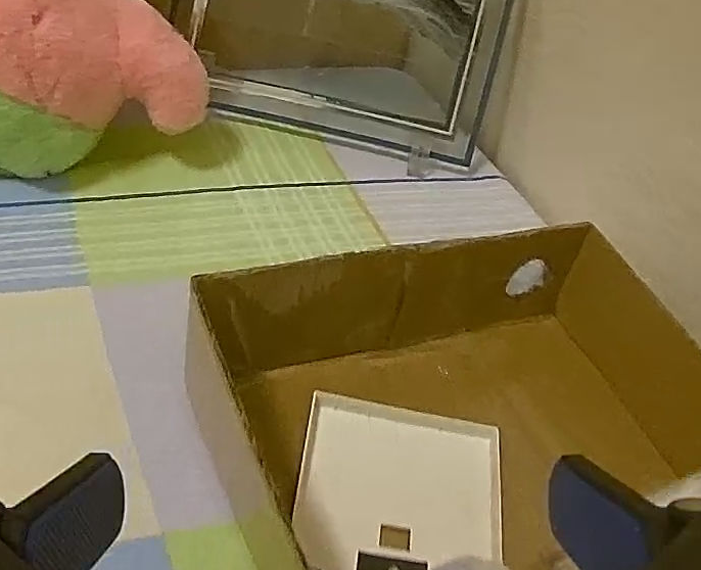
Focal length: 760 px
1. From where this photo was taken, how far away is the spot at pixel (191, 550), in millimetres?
277 millimetres
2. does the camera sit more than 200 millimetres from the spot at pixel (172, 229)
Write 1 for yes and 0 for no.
1
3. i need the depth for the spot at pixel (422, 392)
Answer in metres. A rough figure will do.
0.36 metres
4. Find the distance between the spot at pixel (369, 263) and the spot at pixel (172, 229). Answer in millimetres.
137 millimetres
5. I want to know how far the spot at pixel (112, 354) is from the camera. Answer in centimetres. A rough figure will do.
34 centimetres
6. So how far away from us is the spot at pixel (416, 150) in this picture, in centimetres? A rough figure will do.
50 centimetres
